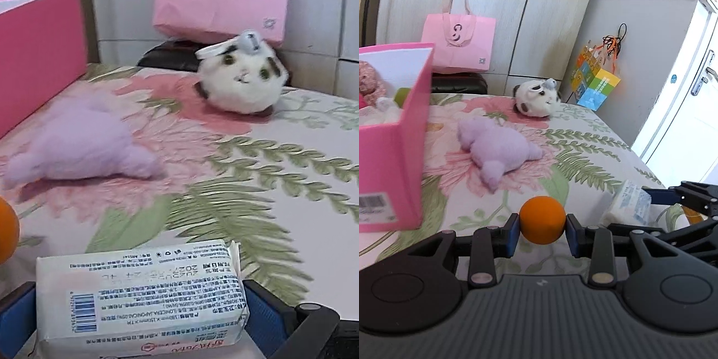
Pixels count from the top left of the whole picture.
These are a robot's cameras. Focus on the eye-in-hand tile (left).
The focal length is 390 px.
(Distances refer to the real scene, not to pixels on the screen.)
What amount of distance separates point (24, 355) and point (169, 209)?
129 millimetres

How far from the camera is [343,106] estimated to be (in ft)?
1.25

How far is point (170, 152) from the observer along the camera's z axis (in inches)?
11.98

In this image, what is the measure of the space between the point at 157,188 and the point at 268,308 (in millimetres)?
162

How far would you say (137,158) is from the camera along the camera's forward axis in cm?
26.7

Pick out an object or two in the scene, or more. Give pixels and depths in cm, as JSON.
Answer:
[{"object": "ball", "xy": [5, 227], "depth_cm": 17.6}, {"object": "tissue pack", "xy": [141, 300], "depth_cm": 12.2}]

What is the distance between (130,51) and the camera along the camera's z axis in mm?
1111

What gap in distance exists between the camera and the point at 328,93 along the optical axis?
1018 millimetres

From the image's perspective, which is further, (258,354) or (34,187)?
(34,187)

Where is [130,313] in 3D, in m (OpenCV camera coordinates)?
(-0.015, 0.043, 0.119)

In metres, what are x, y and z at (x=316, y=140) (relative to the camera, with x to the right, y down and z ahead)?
(0.117, -0.034, 0.319)

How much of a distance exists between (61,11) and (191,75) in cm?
16.0

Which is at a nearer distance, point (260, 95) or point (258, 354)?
point (258, 354)

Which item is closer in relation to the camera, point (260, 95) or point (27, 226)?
point (27, 226)

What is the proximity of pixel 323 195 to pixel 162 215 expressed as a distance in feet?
0.37

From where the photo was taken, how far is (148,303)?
12.2cm

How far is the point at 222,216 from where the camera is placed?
242 mm

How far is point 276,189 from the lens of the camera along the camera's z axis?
26.3cm
